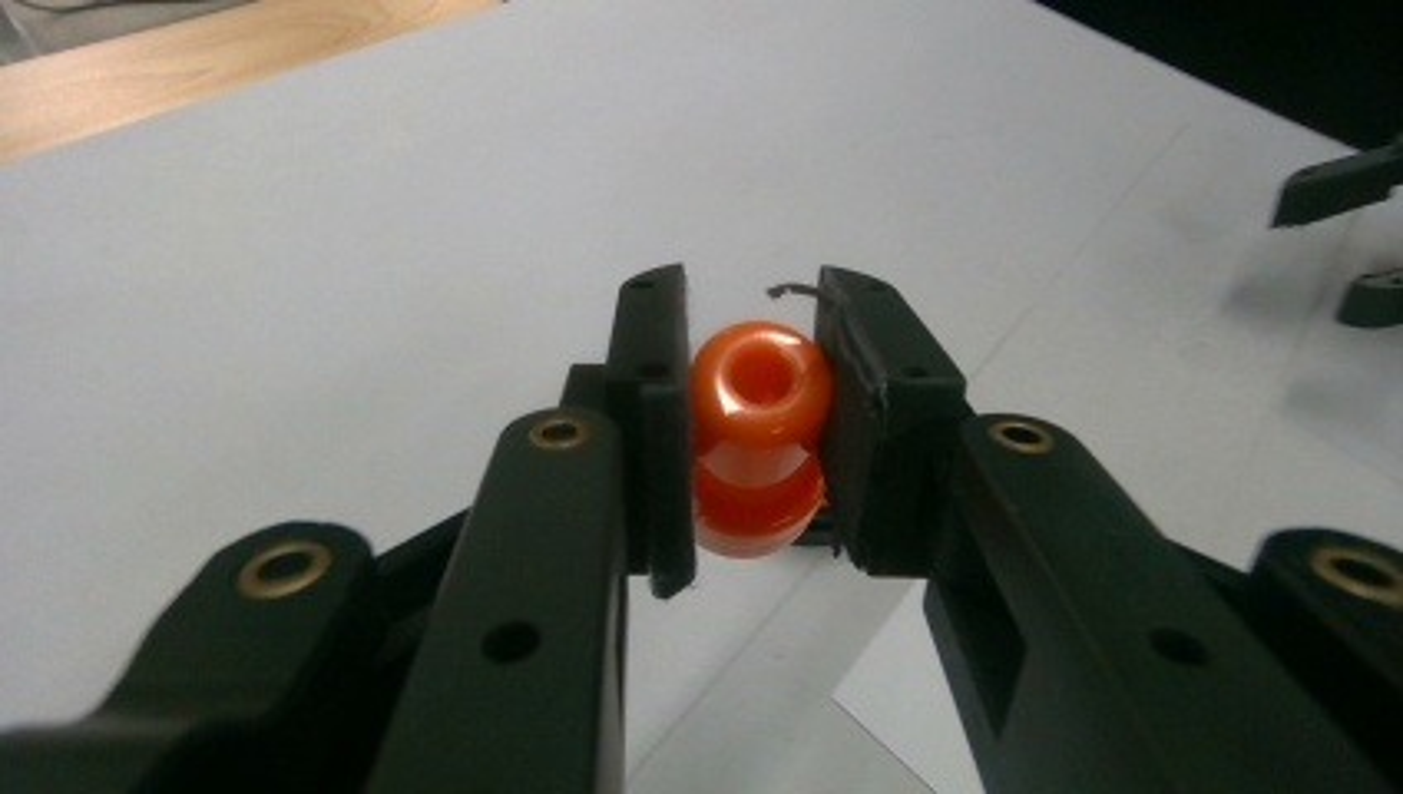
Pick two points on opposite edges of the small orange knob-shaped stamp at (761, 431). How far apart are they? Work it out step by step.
Actual span ~ 3.5 cm
Endpoints: (761, 322), (761, 554)
Span in pixels = 554 - 322 = 232 px
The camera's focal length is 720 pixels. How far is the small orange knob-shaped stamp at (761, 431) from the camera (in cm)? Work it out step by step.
Distance = focal length * actual span / span in pixels = 720 * 3.5 / 232 = 10.9 cm
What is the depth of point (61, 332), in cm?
21.4
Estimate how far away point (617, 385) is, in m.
0.082
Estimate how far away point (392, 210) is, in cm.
26.5
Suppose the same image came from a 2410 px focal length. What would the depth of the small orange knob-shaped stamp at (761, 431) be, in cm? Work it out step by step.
Distance = focal length * actual span / span in pixels = 2410 * 3.5 / 232 = 36.4 cm
